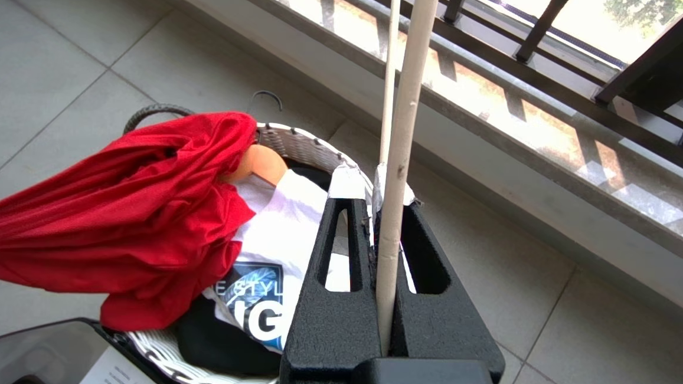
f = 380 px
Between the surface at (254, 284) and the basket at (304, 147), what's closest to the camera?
surface at (254, 284)
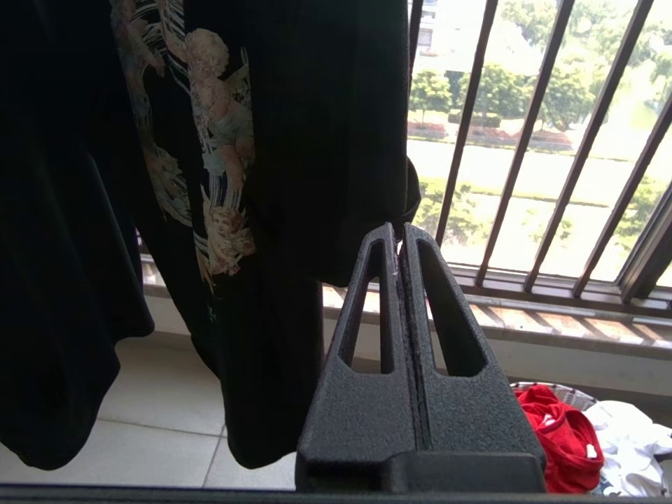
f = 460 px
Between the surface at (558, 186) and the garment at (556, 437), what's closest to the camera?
garment at (556, 437)
